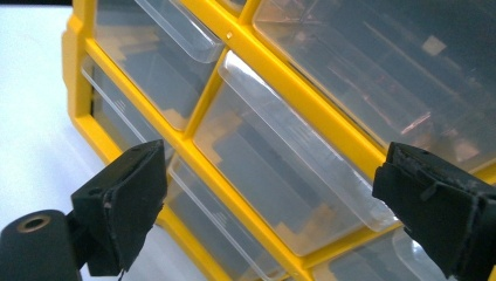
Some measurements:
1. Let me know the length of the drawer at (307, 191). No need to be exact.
4 in.
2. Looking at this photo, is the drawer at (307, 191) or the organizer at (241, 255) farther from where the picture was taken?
The organizer.
